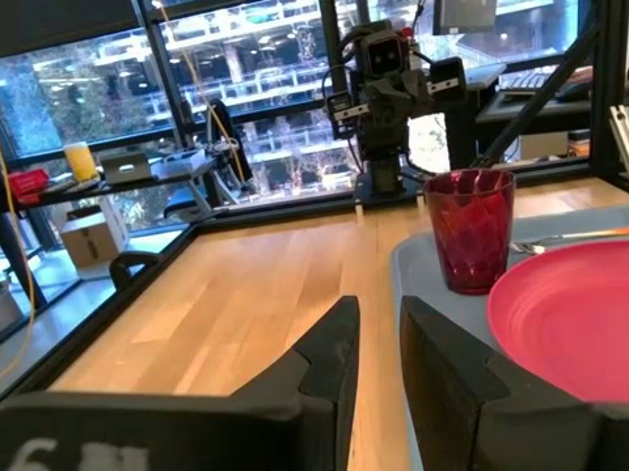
After going 15 centimetres forward, am I still short of the cup @ column 472, row 237? Answer yes or no.
Yes.

Is the gripper more to the left than the plate @ column 620, row 315 is? Answer yes or no.
Yes.

How far must I push the gripper forward so the fingertips line up with the plate @ column 620, row 315 (cm)? Leave out the unit.
22.0

The cup @ column 472, row 237 is to the right of the end effector, true? Answer yes or no.
Yes.

